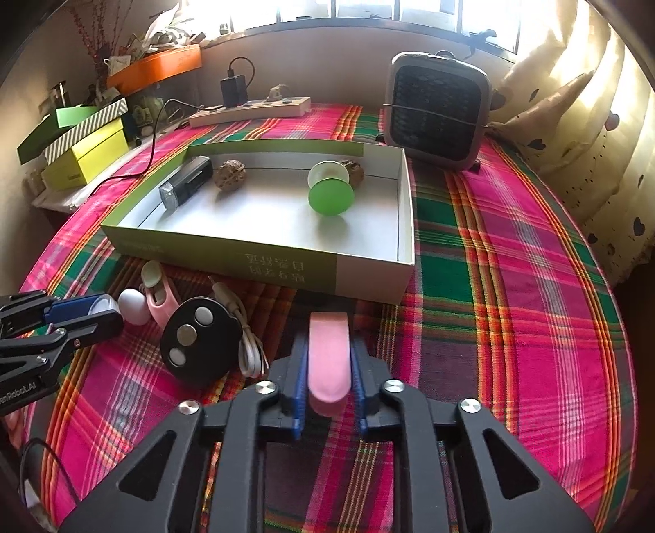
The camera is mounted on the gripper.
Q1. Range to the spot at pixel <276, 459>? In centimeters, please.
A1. Estimated at 9.1 cm.

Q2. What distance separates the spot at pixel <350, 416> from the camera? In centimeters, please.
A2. About 10.5 cm from the camera.

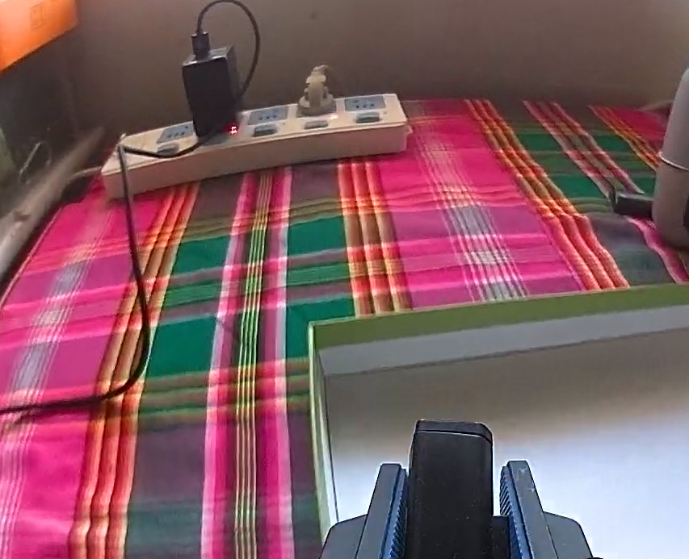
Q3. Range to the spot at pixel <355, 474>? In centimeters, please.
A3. Estimated at 18.6 cm.

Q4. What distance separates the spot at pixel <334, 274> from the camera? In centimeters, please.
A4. About 28.1 cm from the camera.

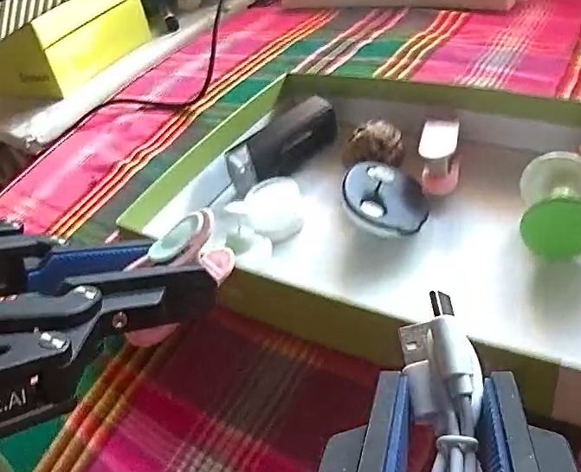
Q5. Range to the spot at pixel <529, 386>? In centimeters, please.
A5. Estimated at 14.5 cm.

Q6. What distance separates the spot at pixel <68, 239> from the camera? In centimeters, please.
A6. About 32.7 cm from the camera.

